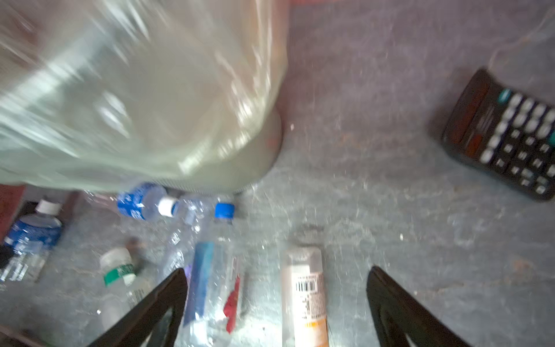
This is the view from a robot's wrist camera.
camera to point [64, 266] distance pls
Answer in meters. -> approx. 0.394 meters
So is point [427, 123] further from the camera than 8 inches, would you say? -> yes
